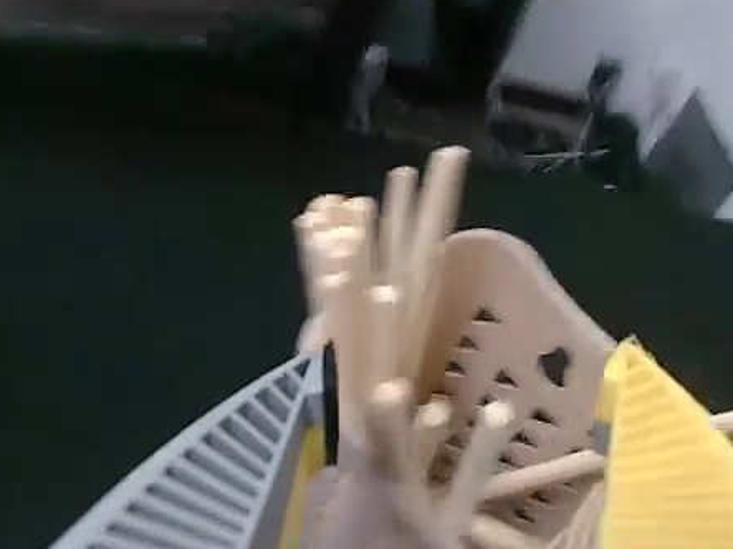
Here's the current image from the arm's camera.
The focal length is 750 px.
Query: Which lies at a shorter distance from the camera: pixel (376, 10) or pixel (35, 450)? Tell me briefly.
Result: Looks like pixel (35, 450).
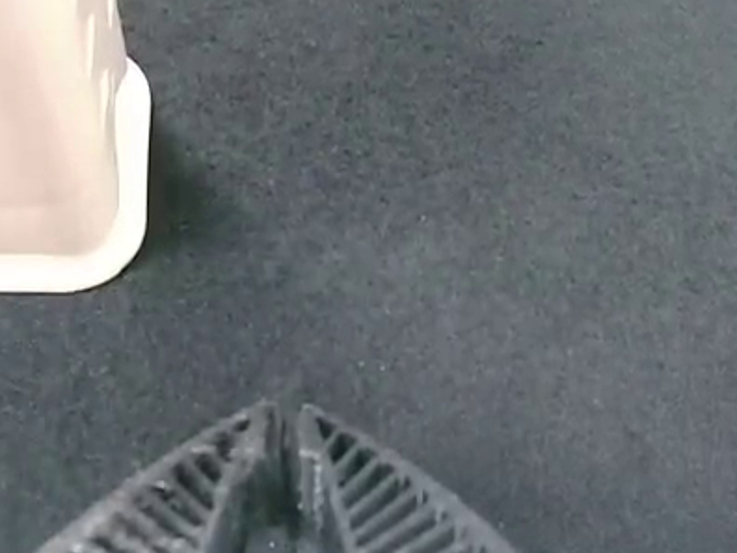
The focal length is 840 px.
Query: Which lies at a shorter distance from the camera: pixel (719, 140) or pixel (101, 261)? Tell me briefly.
Result: Looks like pixel (101, 261).
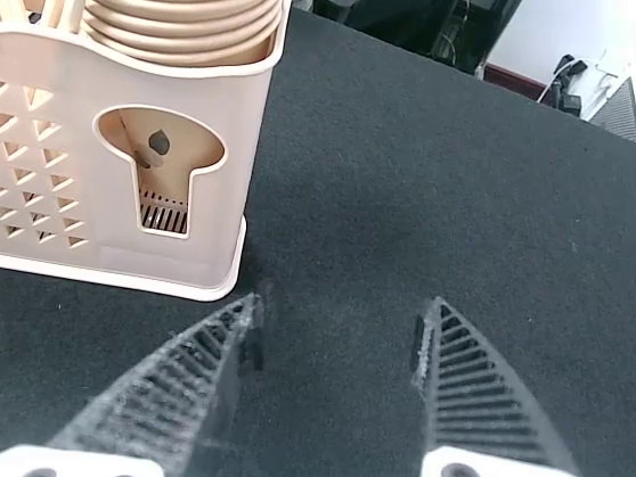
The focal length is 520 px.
Query: Which lies at a shorter distance from the camera: pixel (442, 294) or pixel (400, 126)? Tell me briefly.
Result: Looks like pixel (442, 294).
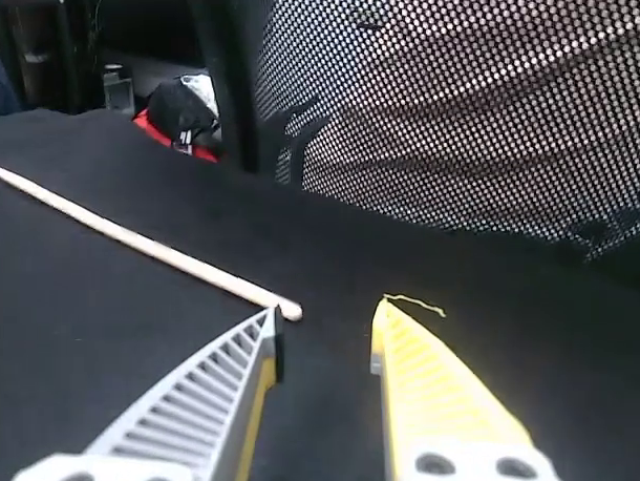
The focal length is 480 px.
Query: Which lies at a shorter distance from the camera: pixel (638, 351) or pixel (615, 437)? Tell me briefly.
Result: Looks like pixel (615, 437).
